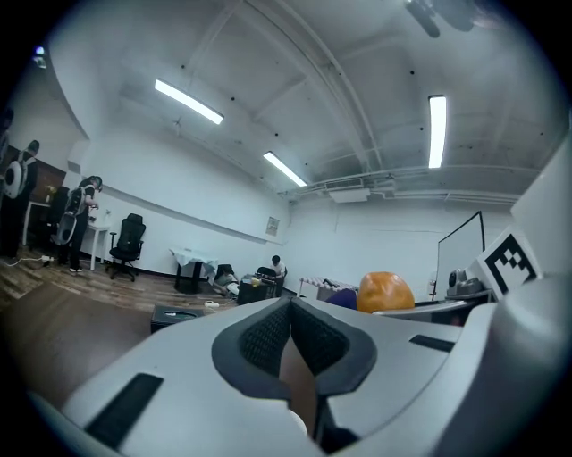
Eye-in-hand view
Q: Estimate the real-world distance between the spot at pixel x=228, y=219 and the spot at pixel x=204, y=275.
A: 1.49m
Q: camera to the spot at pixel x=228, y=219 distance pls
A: 3.29m
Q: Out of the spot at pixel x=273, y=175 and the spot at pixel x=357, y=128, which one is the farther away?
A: the spot at pixel x=273, y=175
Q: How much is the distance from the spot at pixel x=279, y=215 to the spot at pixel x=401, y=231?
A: 3.50m
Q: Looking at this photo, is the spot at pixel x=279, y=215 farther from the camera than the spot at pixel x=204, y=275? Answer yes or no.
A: yes
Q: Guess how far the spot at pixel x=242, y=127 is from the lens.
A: 2.29m
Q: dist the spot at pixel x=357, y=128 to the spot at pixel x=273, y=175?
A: 2.51m
